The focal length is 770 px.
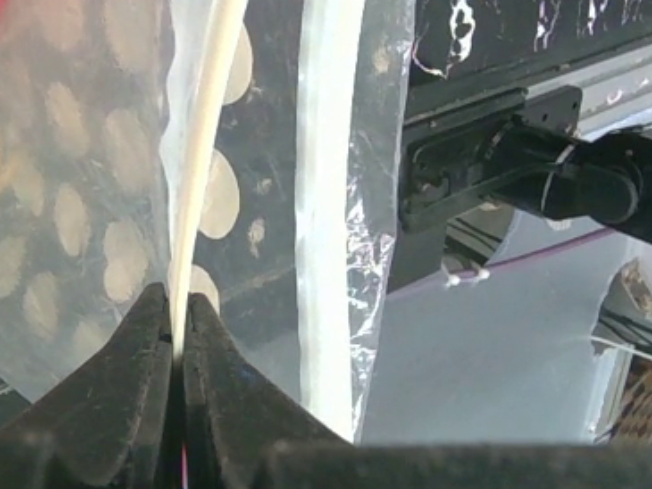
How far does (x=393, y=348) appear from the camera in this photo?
2.076 feet

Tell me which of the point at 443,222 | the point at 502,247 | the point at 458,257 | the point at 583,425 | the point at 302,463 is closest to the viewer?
the point at 302,463

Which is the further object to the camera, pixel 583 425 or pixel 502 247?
pixel 583 425

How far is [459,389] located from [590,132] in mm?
255

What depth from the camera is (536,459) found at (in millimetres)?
36

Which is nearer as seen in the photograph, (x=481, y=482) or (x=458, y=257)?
(x=481, y=482)

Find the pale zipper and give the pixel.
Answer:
[220,41]

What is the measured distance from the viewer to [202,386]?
9.4cm

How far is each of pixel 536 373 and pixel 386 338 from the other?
28.0 centimetres

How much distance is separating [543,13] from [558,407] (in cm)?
48.2

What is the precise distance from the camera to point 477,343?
0.728 metres

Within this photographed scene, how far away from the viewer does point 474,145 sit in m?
0.578

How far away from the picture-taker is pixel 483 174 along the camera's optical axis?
0.595m

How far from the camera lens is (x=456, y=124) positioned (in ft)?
1.826

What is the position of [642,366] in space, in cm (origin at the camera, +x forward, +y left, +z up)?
(128.2, -47.1, -18.4)

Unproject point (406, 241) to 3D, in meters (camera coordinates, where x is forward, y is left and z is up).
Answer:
(0.582, -0.055, 0.003)

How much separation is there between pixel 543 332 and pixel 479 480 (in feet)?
2.651

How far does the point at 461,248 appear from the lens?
2.097 feet
